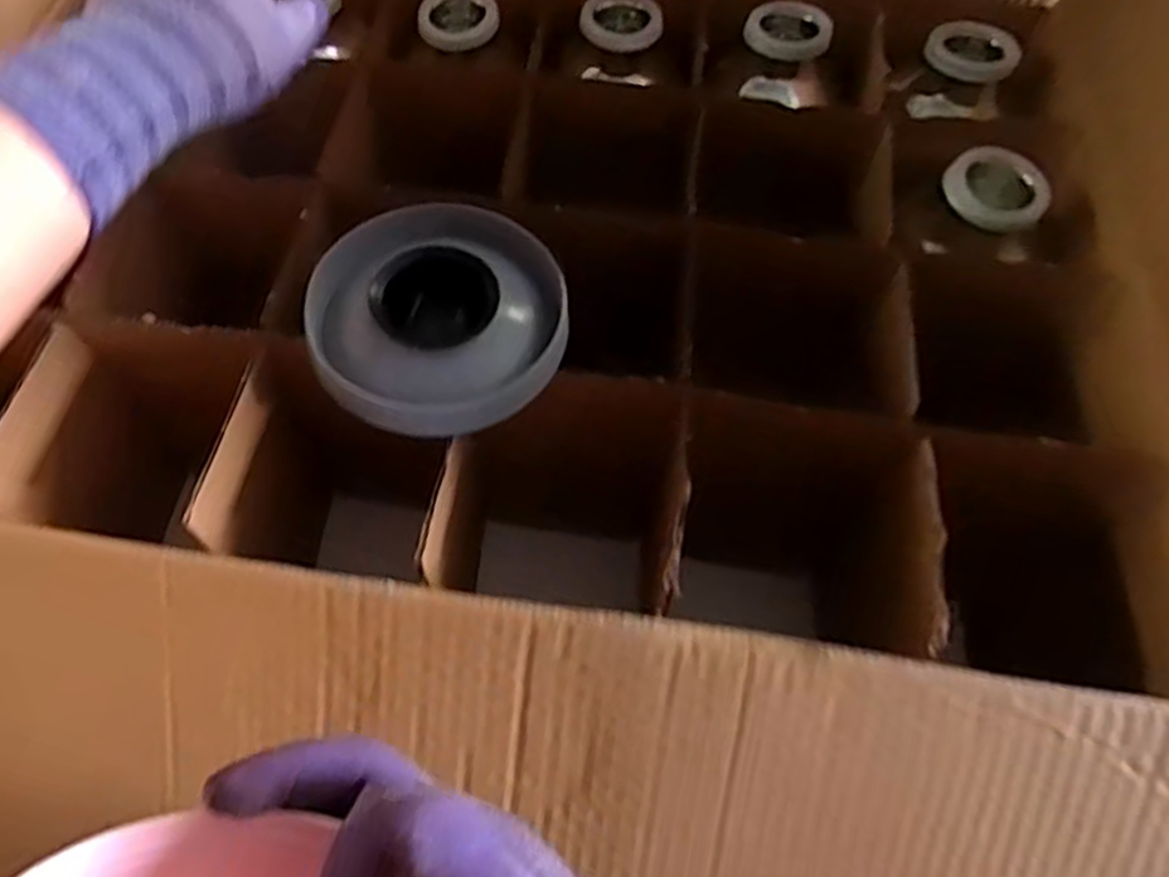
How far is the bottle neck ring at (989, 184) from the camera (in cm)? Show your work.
Opposite edges: (940, 189), (1050, 189)
Real size ≈ 6.8 cm
Size in pixels = 1050 − 940 = 110 px
Focal length ≈ 860 px
Depth = focal length × real size / size in pixels = 860 × 6.8 / 110 = 53.2 cm
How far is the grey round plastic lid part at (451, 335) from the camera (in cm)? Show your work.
Opposite edges: (303, 320), (569, 320)
Real size ≈ 14.2 cm
Size in pixels = 569 − 303 = 266 px
Depth = focal length × real size / size in pixels = 860 × 14.2 / 266 = 45.9 cm
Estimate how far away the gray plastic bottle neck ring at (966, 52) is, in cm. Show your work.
Opposite edges: (926, 38), (1018, 66)
Real size ≈ 6.7 cm
Size in pixels = √((1018 − 926)² + (66 − 38)²) = 96 px
Depth = focal length × real size / size in pixels = 860 × 6.7 / 96 = 60.0 cm
